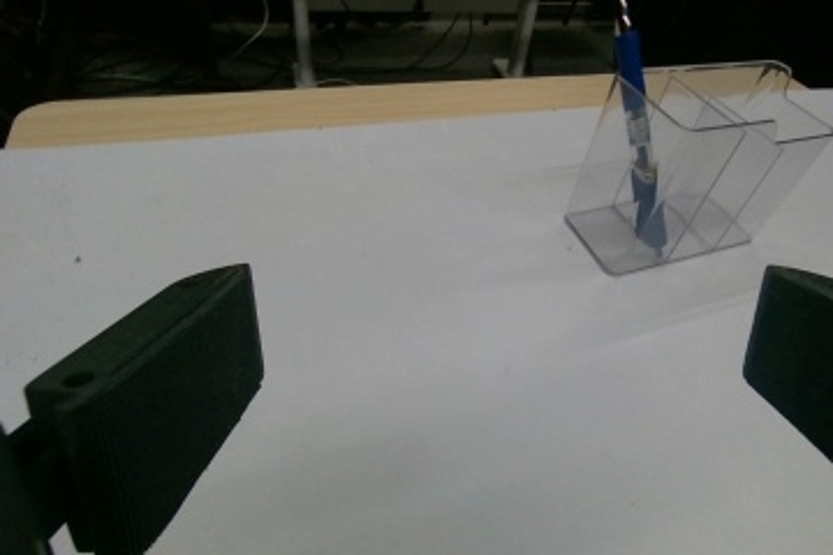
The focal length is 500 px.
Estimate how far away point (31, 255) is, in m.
0.251
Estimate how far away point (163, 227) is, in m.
0.277
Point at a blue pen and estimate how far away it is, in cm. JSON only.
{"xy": [649, 225], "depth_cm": 27.2}
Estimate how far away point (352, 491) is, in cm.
19.6
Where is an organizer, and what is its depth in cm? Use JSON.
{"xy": [736, 142], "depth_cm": 24.7}
